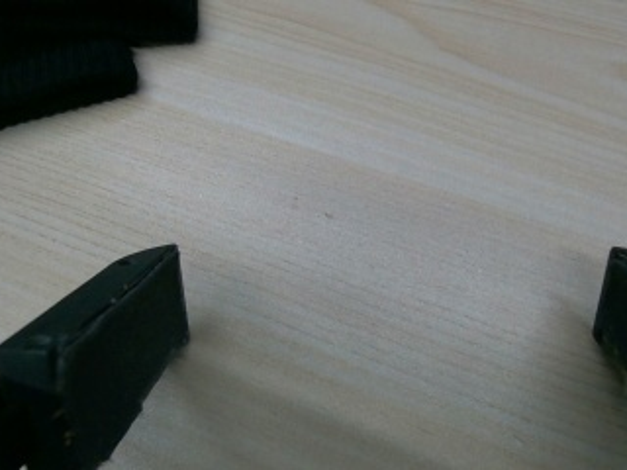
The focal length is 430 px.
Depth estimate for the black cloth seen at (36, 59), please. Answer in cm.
14.5

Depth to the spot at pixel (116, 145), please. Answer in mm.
131

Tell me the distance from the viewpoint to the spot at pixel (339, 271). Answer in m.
0.107

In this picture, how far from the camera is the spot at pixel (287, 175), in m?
0.121

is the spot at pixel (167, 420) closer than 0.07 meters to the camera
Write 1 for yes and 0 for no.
0

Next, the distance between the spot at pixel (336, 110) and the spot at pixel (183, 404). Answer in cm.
9.1

